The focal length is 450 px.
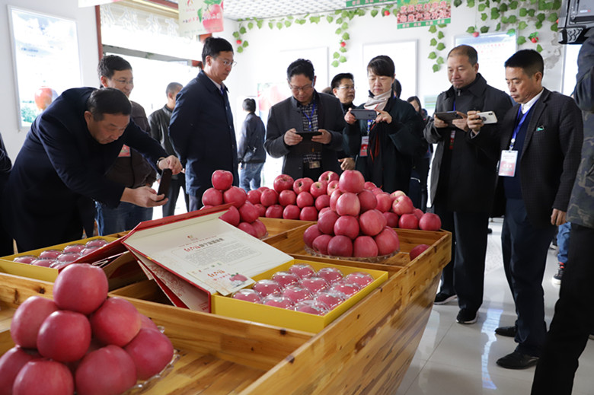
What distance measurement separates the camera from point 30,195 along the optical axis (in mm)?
2076

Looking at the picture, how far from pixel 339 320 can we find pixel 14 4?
5.55 meters

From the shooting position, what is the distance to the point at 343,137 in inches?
133

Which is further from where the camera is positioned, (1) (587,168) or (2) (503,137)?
(2) (503,137)

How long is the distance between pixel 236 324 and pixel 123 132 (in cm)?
161

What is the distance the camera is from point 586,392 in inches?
82.5

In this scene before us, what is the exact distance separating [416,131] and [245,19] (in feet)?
20.8

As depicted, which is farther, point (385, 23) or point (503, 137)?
point (385, 23)

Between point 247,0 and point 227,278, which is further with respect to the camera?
point 247,0

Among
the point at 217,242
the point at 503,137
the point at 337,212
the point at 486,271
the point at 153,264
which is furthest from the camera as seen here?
the point at 486,271

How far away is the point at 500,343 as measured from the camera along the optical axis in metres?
2.65

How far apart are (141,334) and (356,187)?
3.66ft

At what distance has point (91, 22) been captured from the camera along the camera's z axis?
579 cm

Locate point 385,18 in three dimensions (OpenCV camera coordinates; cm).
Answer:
(150, -302, 760)

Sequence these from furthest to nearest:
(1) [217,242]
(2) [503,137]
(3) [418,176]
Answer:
(3) [418,176]
(2) [503,137]
(1) [217,242]

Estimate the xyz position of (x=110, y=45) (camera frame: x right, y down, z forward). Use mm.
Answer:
(-2592, -2120, 6273)

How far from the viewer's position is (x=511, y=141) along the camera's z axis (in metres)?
2.54

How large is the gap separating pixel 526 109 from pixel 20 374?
8.42 ft

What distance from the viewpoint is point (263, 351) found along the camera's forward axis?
979mm

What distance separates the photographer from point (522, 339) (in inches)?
94.9

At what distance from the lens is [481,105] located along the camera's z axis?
2.83 meters

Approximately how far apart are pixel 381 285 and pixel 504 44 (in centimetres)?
676

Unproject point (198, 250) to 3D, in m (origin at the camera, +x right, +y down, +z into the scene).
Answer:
(-0.28, 0.15, 1.30)
